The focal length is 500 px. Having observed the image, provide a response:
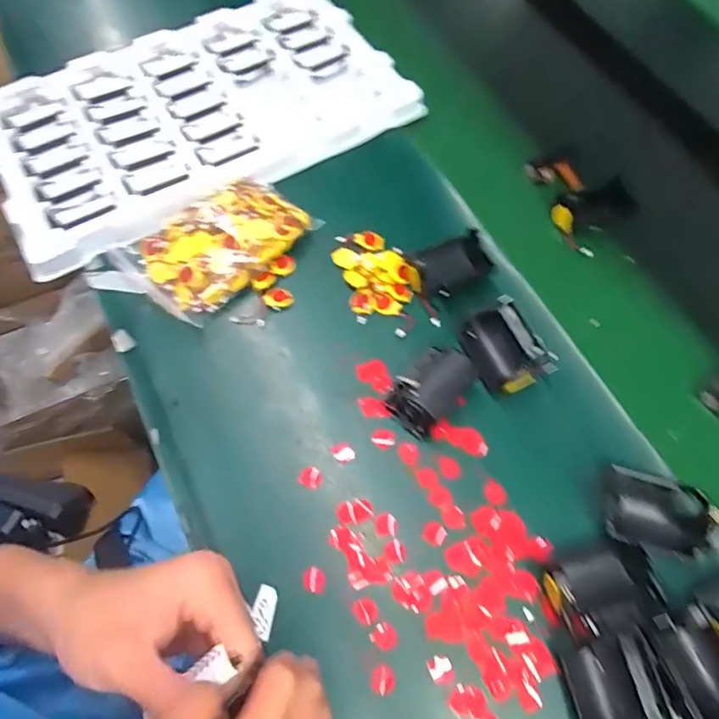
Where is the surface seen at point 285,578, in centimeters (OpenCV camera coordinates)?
(-5.5, 16.1, 36.9)

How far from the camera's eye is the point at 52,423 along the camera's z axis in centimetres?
81.7

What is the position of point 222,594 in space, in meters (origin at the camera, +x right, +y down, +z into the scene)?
(-0.071, 0.123, 0.261)

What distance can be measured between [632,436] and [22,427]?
829mm

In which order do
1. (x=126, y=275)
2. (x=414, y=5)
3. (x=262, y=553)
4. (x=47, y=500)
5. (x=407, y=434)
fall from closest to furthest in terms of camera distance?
1. (x=47, y=500)
2. (x=262, y=553)
3. (x=407, y=434)
4. (x=126, y=275)
5. (x=414, y=5)

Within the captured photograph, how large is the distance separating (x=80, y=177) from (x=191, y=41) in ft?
0.697

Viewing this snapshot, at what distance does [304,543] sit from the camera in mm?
379

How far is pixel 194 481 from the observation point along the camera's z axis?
1.275ft

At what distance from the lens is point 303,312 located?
46.1cm

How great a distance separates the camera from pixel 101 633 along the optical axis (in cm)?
24.5

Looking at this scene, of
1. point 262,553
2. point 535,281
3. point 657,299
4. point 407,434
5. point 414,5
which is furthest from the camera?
point 414,5

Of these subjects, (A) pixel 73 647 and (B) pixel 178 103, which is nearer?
(A) pixel 73 647

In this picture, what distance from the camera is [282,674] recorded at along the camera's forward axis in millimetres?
242

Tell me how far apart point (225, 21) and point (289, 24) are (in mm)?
73

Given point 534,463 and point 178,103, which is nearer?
point 534,463

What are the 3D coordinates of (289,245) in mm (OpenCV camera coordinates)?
(-66, -107, 472)

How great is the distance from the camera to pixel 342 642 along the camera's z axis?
1.165ft

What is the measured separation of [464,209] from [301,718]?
0.462 metres

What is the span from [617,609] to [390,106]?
0.503 m

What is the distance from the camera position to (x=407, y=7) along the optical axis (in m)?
0.773

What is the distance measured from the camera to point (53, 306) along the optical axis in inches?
34.72

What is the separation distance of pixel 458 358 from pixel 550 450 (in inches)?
4.23

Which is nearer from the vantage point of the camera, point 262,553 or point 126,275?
point 262,553
